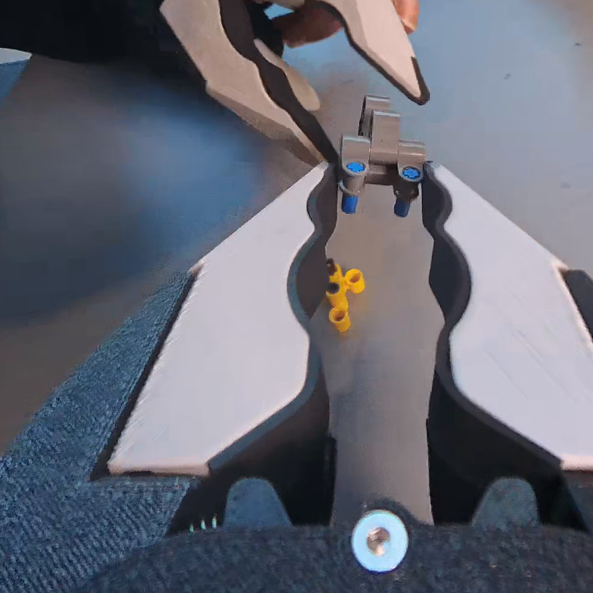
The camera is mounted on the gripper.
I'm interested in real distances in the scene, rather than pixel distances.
As the crow flies, the spot at pixel (16, 259) to the spot at pixel (21, 314) is 3.5 cm.
As the crow flies, the spot at pixel (123, 268) to the spot at pixel (390, 410) is 14.1 cm.
As the crow flies, the spot at pixel (305, 190) to the spot at pixel (353, 139) is 2.6 cm.
The camera's distance to the spot at pixel (16, 259) comes out to 27.2 cm.
The camera's distance to the spot at pixel (123, 268) comes out to 25.2 cm.
The spot at pixel (305, 190) lies at roughly 11.7 cm from the camera.
Along the camera's viewing axis, the spot at pixel (25, 258) is 27.0 cm out.
